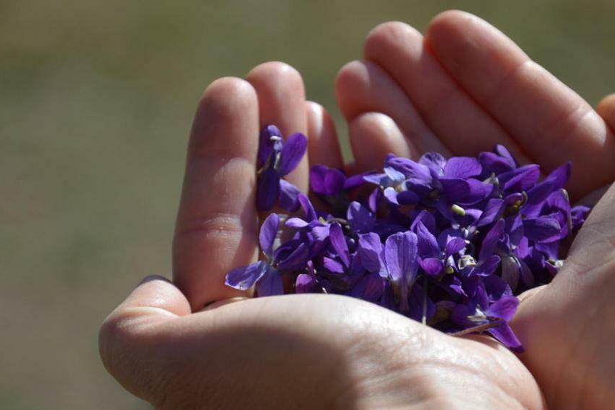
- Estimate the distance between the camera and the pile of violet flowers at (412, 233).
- approximately 279 mm
